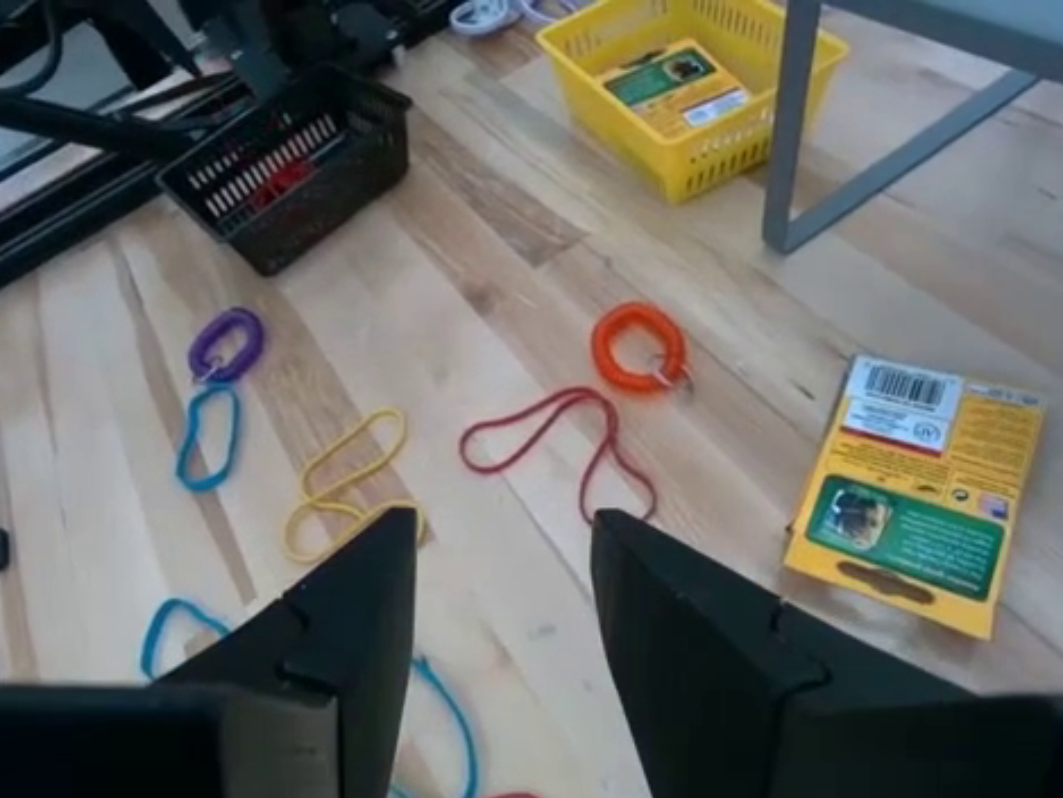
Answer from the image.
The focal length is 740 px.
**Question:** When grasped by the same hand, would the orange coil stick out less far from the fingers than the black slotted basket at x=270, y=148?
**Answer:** Yes.

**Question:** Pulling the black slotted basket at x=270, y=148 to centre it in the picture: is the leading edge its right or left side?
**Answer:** Right.

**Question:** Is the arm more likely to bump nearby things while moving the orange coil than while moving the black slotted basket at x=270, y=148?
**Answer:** No.

